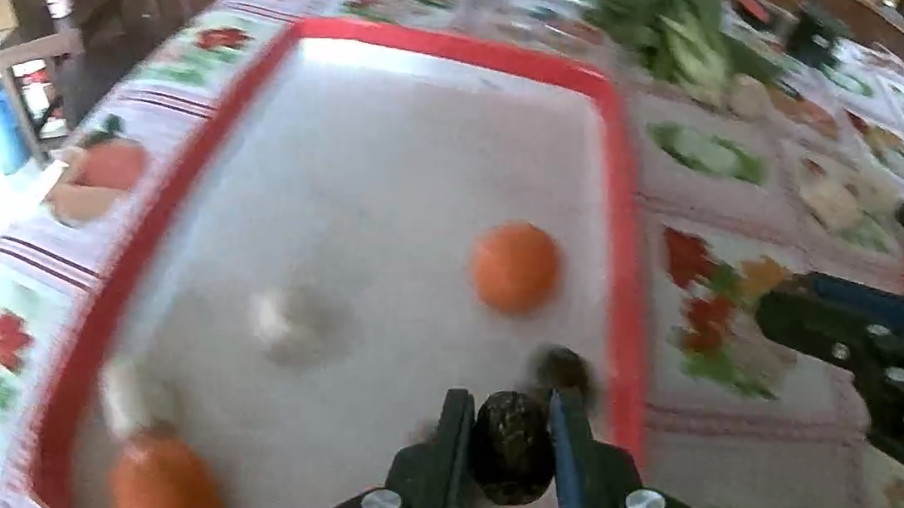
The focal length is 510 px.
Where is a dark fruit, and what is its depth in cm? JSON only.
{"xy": [510, 455], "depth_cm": 10.8}
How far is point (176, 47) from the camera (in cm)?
27.4
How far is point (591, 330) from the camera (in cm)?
21.2
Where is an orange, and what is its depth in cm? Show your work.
Position in the image: (515, 260)
Edges: (515, 222), (515, 314)
Size in the image = 314 - 222 = 92 px
Physical size ~ 3.6 cm
Depth = focal length * physical size / size in the image = 510 * 3.6 / 92 = 20.0 cm
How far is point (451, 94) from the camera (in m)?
0.292
